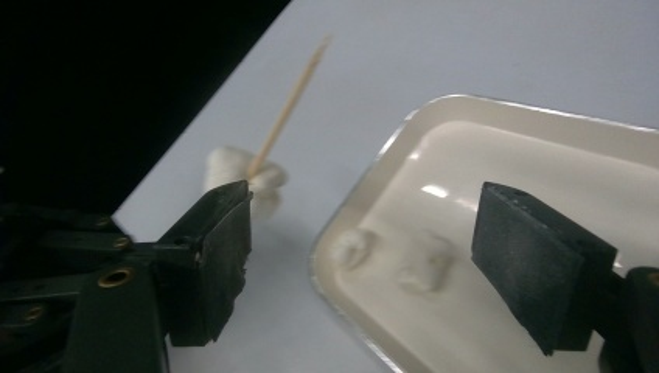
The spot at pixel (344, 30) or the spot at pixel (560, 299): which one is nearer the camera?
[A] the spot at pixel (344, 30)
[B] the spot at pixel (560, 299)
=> [B] the spot at pixel (560, 299)
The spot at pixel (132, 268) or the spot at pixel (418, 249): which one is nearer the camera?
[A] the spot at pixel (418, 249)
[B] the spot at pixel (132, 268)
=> [B] the spot at pixel (132, 268)
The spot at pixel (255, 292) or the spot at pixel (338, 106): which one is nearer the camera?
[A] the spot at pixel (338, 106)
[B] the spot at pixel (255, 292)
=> [B] the spot at pixel (255, 292)
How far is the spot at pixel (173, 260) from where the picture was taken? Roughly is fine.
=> 7 cm.
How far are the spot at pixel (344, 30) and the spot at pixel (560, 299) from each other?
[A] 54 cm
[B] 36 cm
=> [B] 36 cm
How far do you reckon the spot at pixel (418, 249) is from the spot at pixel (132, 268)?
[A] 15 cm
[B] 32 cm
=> [A] 15 cm
